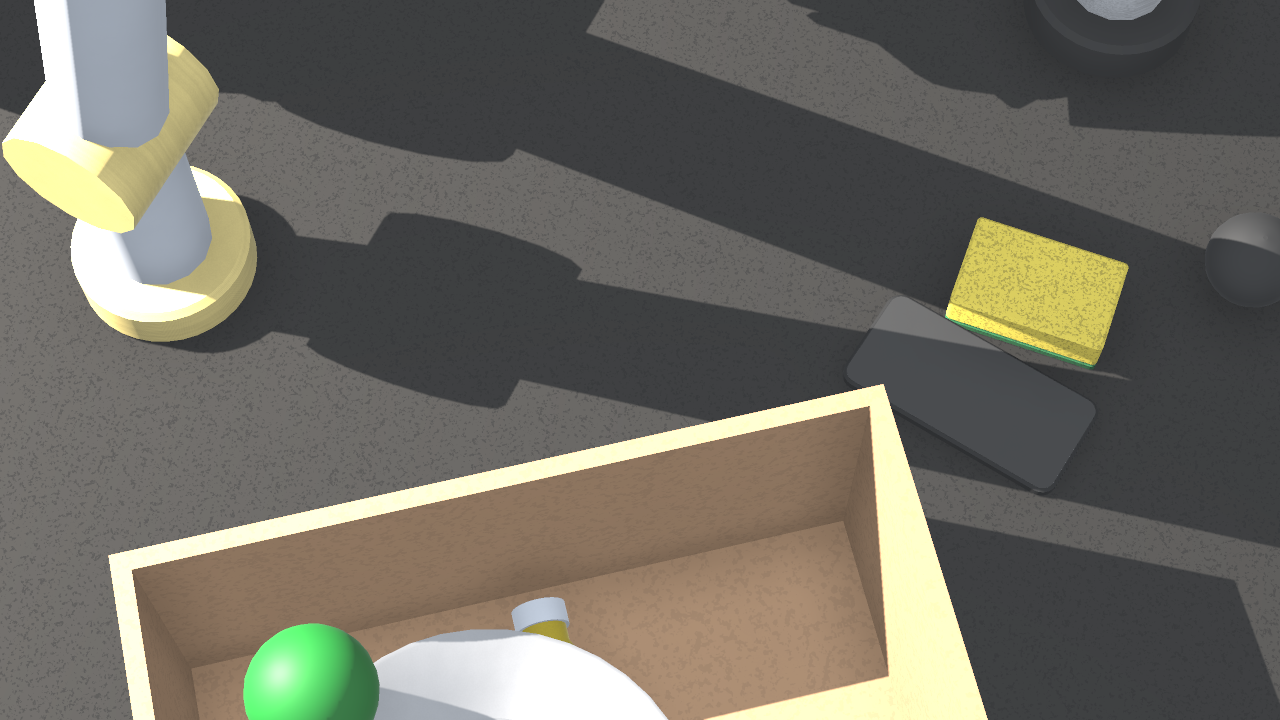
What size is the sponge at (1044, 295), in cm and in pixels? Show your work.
Actual size: about 9.3 cm
Edges: (961, 268), (1112, 318)
Size in pixels = sqrt((1112 - 961)^2 + (318 - 268)^2) = 159 px
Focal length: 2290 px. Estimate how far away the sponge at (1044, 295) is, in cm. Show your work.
Distance = focal length * actual size / size in pixels = 2290 * 9.3 / 159 = 133.9 cm
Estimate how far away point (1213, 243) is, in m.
1.358
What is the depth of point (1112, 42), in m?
1.420
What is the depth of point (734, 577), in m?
1.308
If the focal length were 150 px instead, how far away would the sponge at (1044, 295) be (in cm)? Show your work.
Distance = focal length * actual size / size in pixels = 150 * 9.3 / 159 = 8.8 cm
